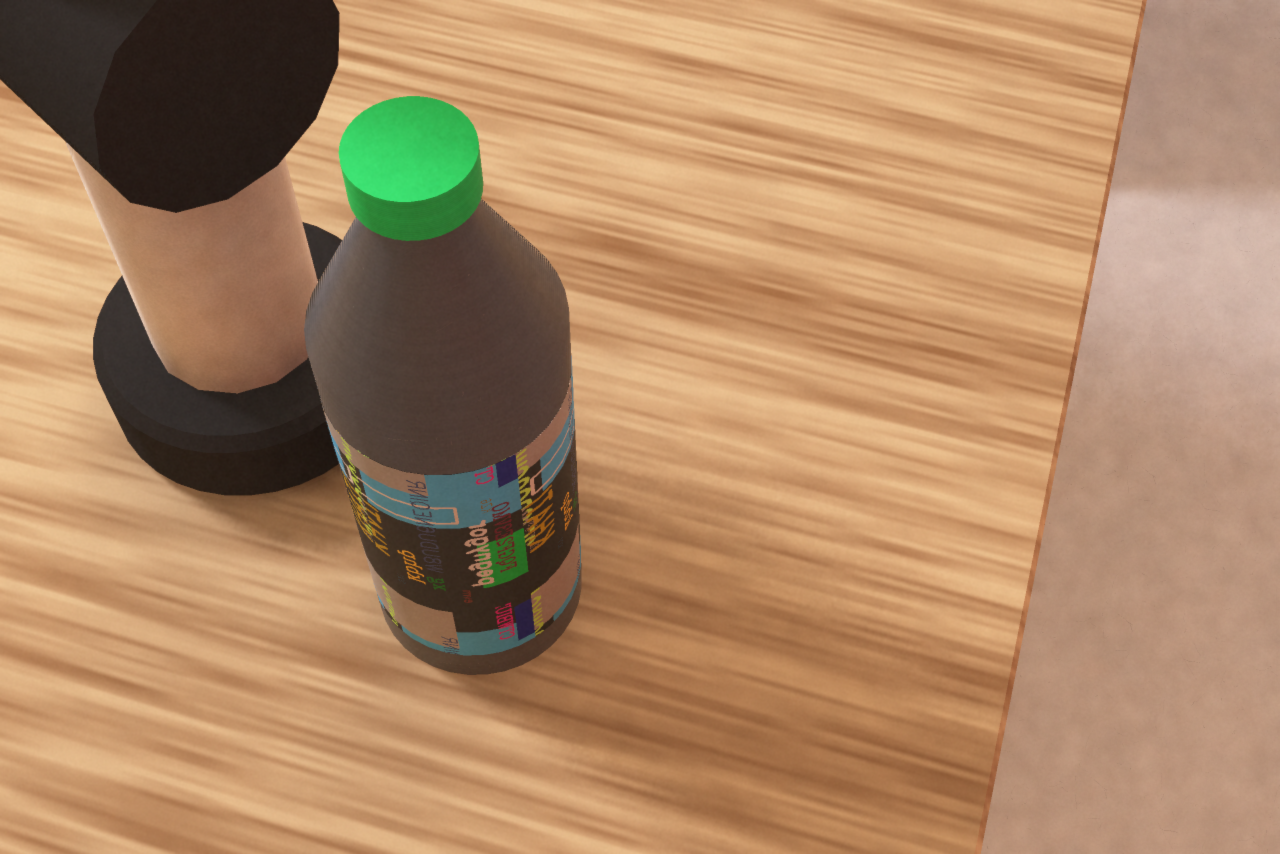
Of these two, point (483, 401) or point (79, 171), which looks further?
point (79, 171)

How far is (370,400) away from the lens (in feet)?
1.26

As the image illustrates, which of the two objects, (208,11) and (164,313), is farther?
(164,313)

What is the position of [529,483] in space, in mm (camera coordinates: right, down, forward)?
(-29, 15, 422)

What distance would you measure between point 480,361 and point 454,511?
5.5 cm

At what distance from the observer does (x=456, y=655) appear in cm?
49.5

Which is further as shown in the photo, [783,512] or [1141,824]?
[1141,824]

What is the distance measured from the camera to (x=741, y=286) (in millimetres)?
587

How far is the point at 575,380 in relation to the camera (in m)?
0.56

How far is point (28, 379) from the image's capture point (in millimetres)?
563

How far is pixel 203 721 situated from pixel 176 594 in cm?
4.5

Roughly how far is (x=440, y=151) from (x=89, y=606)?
0.24 meters

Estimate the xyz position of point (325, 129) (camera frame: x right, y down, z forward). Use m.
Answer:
(-0.121, -0.114, 0.626)

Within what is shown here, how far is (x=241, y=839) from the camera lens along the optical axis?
0.48 m

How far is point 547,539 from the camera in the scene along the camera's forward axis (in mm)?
455

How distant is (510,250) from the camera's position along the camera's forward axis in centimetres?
37.9

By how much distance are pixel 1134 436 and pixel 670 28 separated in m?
0.96

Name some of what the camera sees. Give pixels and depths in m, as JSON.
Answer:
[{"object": "bottle", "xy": [449, 396], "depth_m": 0.380}]
